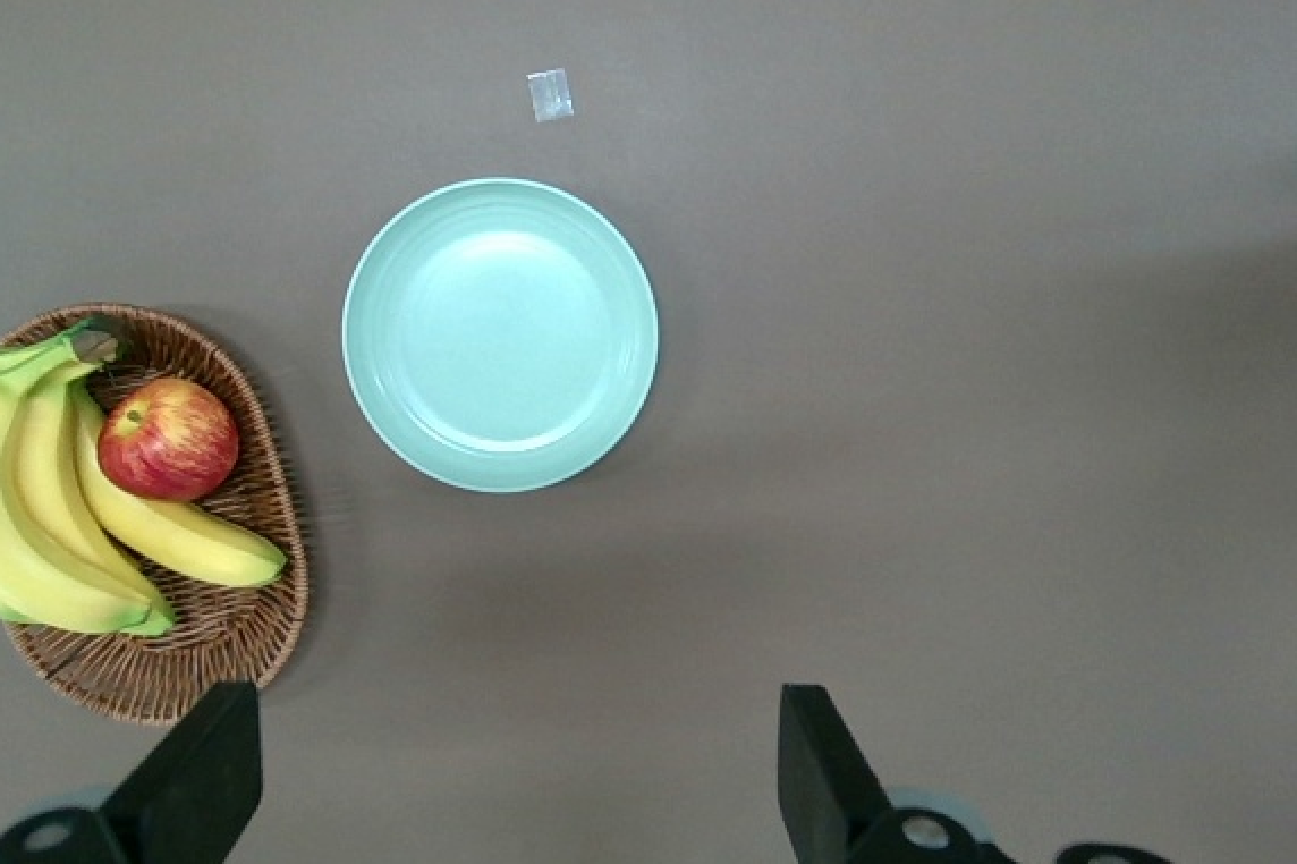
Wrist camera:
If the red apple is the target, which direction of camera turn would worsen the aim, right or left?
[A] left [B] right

[B] right

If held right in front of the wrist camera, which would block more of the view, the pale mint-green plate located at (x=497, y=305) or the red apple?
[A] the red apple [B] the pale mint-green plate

[B] the pale mint-green plate

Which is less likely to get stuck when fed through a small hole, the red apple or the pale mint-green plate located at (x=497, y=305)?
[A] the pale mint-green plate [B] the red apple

[B] the red apple

